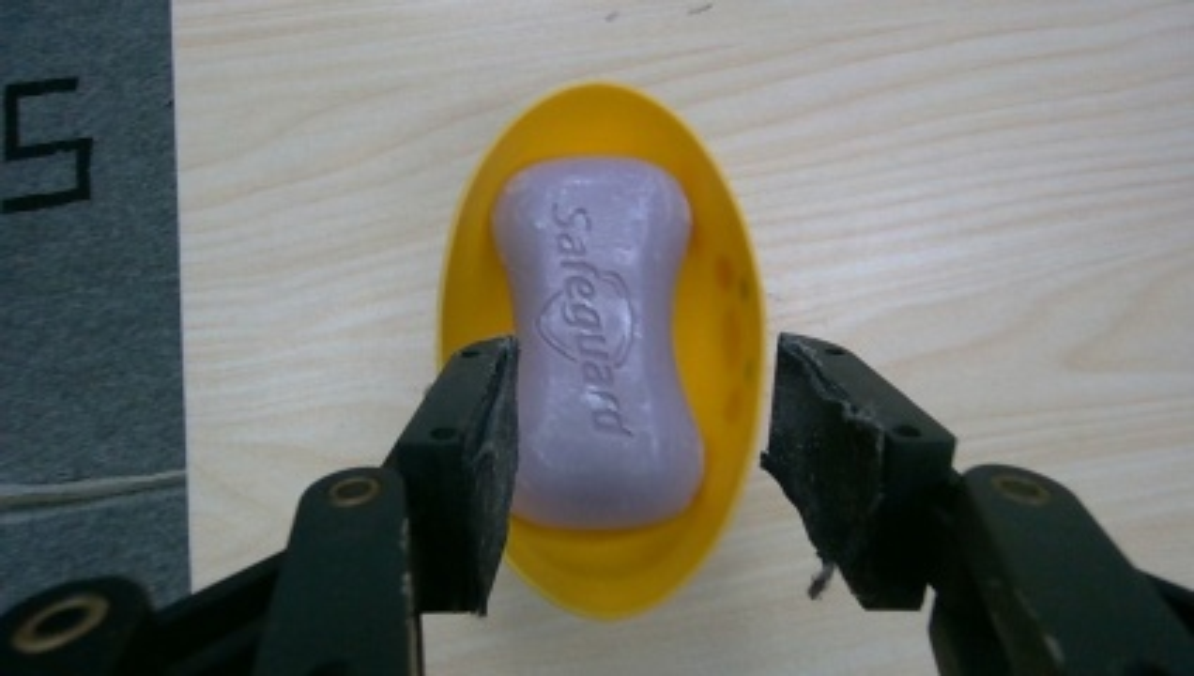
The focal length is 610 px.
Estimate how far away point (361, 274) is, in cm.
19.9
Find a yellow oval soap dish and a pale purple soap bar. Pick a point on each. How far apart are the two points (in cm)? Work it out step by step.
Yellow oval soap dish: pixel (606, 573), depth ≈ 13.9 cm
Pale purple soap bar: pixel (589, 212), depth ≈ 15.3 cm
Difference in the image plane ≈ 8.5 cm
Depth difference = 15.3 − 13.9 = 1.4 cm
Total distance = √(difference in the image plane² + depth difference²) = √(8.5² + 1.4²) = 8.6 cm
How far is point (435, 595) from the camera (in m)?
0.074
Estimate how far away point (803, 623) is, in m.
0.185
